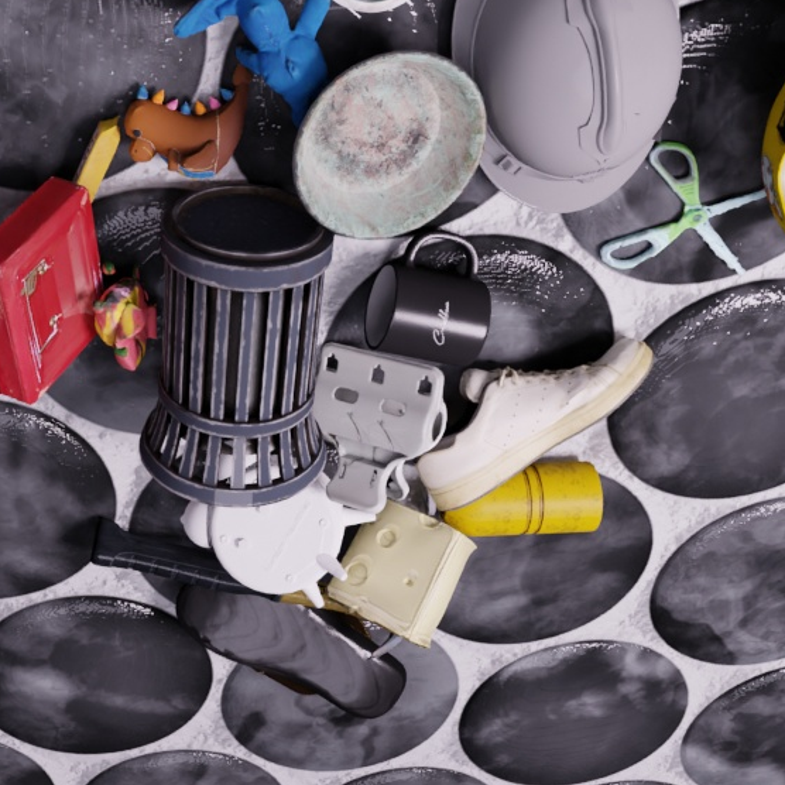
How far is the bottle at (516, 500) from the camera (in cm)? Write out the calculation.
Edges: (444, 513), (603, 506)
Physical size parallel to the image plane: about 15.6 cm
Size in the image = sqrt((603 - 444)^2 + (513 - 506)^2) = 159 px
Focal length: about 1300 px
Distance = focal length * physical size / size in the image = 1300 * 15.6 / 159 = 127.5 cm
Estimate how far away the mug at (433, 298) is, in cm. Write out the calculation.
Edges: (441, 231), (441, 367)
Physical size parallel to the image plane: about 11.9 cm
Size in the image = 367 - 231 = 136 px
Distance = focal length * physical size / size in the image = 1300 * 11.9 / 136 = 113.8 cm
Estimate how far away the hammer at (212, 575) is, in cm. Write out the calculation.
Edges: (94, 538), (399, 642)
Physical size parallel to the image plane: about 32.4 cm
Size in the image = sqrt((399 - 94)^2 + (642 - 538)^2) = 322 px
Distance = focal length * physical size / size in the image = 1300 * 32.4 / 322 = 130.8 cm
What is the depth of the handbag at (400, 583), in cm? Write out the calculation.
Edges: (425, 513), (374, 623)
Physical size parallel to the image plane: about 11.8 cm
Size in the image = sqrt((425 - 374)^2 + (623 - 513)^2) = 121 px
Distance = focal length * physical size / size in the image = 1300 * 11.8 / 121 = 126.8 cm
